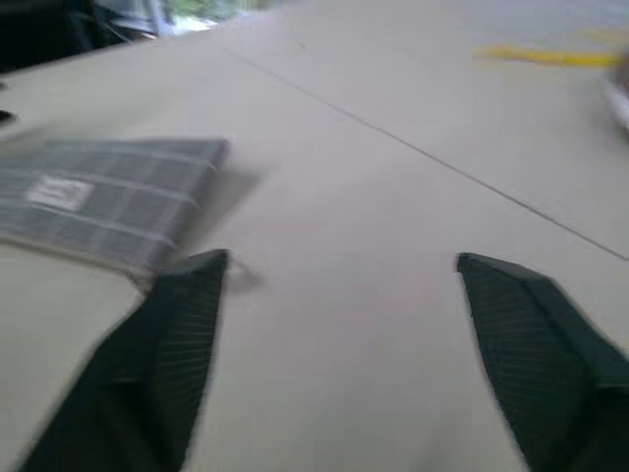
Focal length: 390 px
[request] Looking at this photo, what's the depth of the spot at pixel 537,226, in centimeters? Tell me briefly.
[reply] About 23.9 centimeters.
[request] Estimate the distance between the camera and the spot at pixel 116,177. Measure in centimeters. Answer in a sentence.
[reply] The depth is 28.5 centimeters.
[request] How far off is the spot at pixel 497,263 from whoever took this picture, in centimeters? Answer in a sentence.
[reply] I'd estimate 8.8 centimeters.
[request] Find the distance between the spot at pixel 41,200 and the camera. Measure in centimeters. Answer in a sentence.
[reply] I'd estimate 27.9 centimeters.
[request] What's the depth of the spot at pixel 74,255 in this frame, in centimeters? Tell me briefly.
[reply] 24.7 centimeters from the camera.
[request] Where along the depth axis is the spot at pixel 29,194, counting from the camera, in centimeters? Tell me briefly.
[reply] 28.5 centimeters or so.
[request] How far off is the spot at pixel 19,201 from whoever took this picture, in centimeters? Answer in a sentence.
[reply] It's roughly 28.1 centimeters from the lens.
